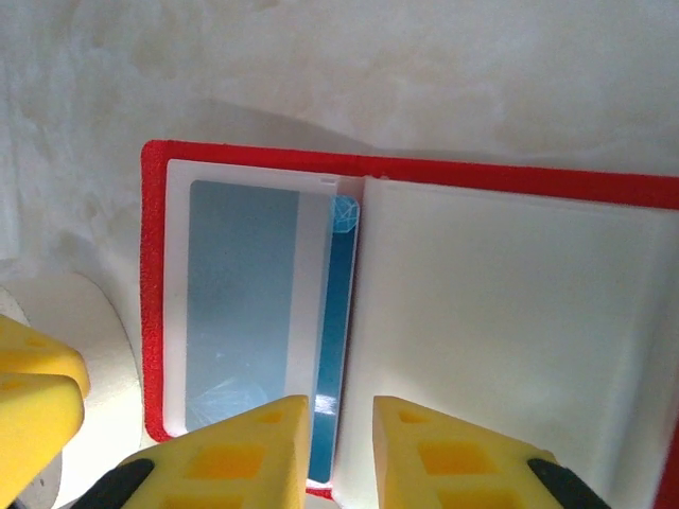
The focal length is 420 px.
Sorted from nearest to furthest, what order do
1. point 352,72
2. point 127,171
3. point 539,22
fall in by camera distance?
point 539,22, point 352,72, point 127,171

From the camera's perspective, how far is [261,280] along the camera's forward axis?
12.2 cm

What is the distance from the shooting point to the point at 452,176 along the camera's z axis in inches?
3.94

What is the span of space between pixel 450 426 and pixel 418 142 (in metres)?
0.067

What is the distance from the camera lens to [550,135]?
8.8 centimetres

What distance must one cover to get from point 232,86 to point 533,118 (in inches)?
3.88

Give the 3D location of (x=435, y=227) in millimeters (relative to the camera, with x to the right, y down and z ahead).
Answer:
(23, -7, 98)

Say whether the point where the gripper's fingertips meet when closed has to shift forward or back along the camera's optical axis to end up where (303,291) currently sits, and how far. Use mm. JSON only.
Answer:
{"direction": "forward", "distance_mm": 23}

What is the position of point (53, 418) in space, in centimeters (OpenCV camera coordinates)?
(-7.1, 4.0, 10.2)

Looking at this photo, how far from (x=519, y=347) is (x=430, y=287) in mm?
23

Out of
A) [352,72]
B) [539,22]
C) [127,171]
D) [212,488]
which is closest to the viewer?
[212,488]

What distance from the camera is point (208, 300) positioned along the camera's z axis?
133 millimetres

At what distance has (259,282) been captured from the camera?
123 mm

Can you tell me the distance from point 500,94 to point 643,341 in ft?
0.193

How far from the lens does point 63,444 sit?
0.106 m

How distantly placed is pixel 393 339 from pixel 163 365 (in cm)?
8.6

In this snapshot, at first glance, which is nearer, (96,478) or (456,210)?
(456,210)

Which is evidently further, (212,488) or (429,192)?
(429,192)

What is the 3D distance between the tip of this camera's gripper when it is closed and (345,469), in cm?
3.3

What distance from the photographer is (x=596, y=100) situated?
8.2cm

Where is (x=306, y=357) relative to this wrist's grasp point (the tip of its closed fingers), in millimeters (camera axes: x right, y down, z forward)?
(-10, -7, 26)

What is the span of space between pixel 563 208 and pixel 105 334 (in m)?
0.199

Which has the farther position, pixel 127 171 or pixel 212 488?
pixel 127 171

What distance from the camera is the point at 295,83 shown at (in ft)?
0.414

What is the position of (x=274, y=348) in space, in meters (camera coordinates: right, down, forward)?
(-0.019, 0.026, 0.123)

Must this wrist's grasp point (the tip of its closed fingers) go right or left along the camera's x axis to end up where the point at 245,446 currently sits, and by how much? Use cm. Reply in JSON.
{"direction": "left", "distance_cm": 1.6}

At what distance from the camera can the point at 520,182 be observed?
0.091 metres
